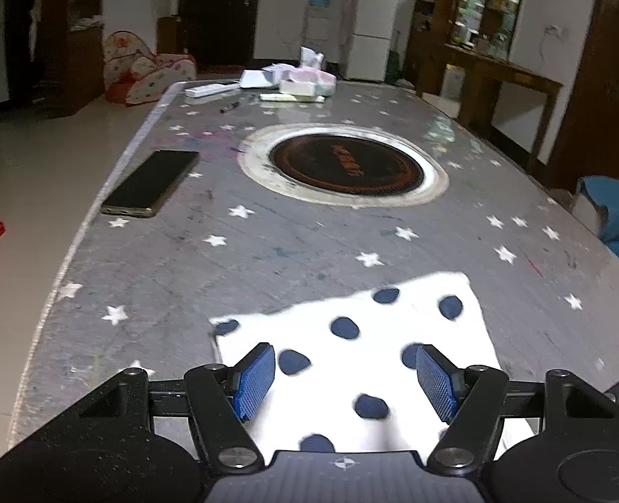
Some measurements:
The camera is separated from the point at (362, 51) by four hundred four centimetres.
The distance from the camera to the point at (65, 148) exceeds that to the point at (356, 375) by two hundred one centimetres.
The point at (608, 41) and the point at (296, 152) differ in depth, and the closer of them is the point at (296, 152).
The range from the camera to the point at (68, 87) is two hundred seventy-seven centimetres.
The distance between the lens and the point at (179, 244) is thirty-five centimetres.
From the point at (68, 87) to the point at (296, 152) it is three hundred fifty-two centimetres.
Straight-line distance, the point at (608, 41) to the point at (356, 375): two hundred seventy-five centimetres.
